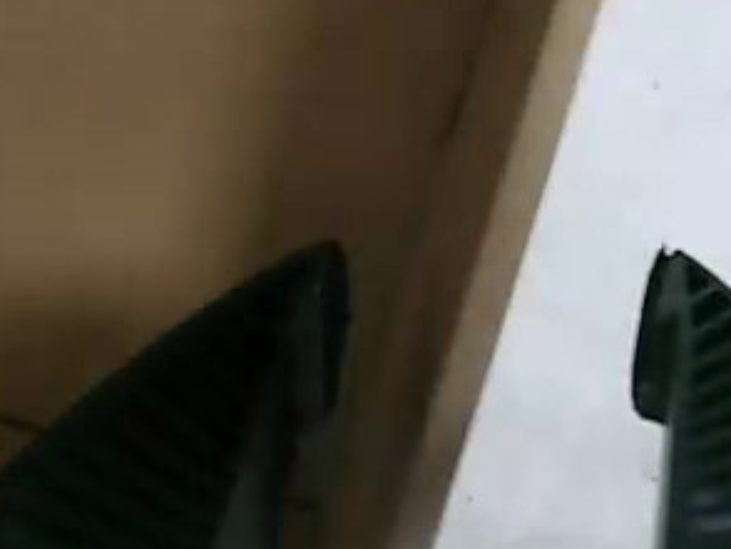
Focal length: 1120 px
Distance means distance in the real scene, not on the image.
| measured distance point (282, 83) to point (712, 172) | 68 mm |
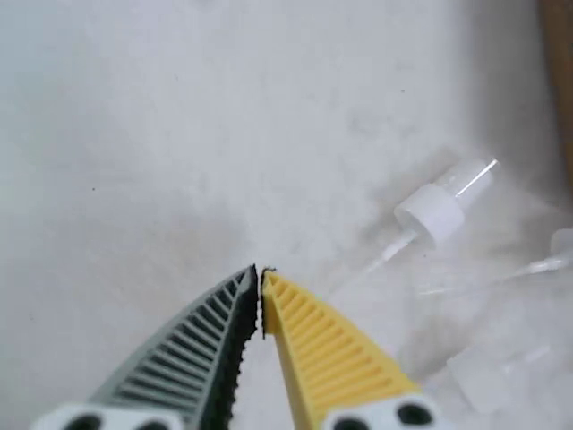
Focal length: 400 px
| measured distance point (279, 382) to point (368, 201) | 86 mm |
